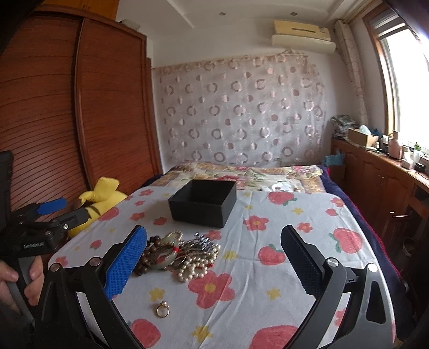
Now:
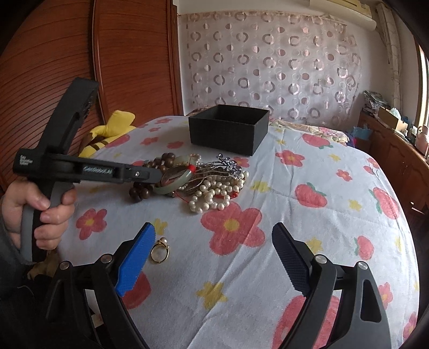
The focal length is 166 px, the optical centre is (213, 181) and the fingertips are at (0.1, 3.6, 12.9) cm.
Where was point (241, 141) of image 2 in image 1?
[213, 218]
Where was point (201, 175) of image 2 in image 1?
[184, 253]
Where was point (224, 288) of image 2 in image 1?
[209, 328]
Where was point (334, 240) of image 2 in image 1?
[291, 287]
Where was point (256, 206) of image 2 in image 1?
[227, 272]
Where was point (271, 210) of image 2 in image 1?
[239, 273]
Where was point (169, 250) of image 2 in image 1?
[169, 308]
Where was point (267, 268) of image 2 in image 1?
[237, 313]
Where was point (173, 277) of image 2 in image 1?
[174, 326]
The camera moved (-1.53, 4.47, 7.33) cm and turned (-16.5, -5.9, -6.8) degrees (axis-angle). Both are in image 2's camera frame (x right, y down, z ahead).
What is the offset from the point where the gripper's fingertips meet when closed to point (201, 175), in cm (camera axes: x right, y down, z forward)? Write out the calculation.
Same point in image 1: (184, 253)
Lens distortion: too large to triangulate
Estimated depth: about 21.5 cm
Right of the camera = (x - centre x) * depth / focal length = (201 - 213) * 21.5 / 166 = -1.6 cm
Down from the camera = (y - centre y) * depth / focal length = (175 - 181) * 21.5 / 166 = -0.8 cm
From the fingertips = (right, down, depth) - fingertips = (-1.6, -0.8, 21.5) - (0.1, 3.6, 12.9) = (-1.7, -4.4, 8.6) cm
Between the fingers? no
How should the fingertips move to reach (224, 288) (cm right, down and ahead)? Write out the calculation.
Same point in image 1: (209, 328)
Lens distortion: too large to triangulate
Estimated depth: about 11.5 cm
Right of the camera: about 0.8 cm
Down from the camera: about 8.7 cm
From the fingertips = (right, down, depth) - fingertips = (0.8, 8.7, 11.5) - (0.1, 3.6, 12.9) = (0.7, 5.1, -1.4) cm
Between the fingers? no
